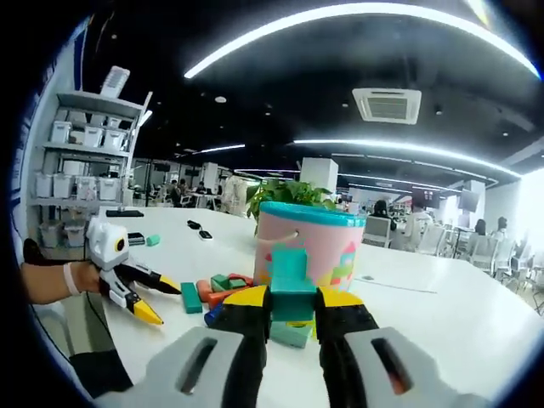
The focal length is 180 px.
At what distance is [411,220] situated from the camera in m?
2.26

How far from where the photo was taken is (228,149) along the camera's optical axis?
17.155ft

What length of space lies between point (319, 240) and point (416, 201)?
3266 mm

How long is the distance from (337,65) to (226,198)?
491.0 cm

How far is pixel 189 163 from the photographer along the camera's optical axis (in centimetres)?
527.7

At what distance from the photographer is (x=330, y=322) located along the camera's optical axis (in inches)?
2.66

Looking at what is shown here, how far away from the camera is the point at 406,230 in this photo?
2.33 metres

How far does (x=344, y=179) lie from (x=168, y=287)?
559.8 centimetres

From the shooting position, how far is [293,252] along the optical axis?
14.7 cm

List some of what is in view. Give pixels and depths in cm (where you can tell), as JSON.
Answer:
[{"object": "teal block", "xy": [291, 286], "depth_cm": 10.8}, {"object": "white table", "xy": [443, 319]}]

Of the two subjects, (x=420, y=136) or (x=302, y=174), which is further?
(x=302, y=174)

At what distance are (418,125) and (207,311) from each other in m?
3.58

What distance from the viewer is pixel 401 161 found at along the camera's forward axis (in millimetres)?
4408

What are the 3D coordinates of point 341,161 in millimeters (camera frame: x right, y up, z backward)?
(1765, 1468, -5370)

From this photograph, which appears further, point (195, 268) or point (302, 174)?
point (302, 174)

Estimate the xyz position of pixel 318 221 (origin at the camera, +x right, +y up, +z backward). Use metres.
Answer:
(0.044, -0.019, -0.238)

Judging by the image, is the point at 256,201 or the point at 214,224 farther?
the point at 214,224

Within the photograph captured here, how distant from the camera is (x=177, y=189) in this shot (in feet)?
16.71
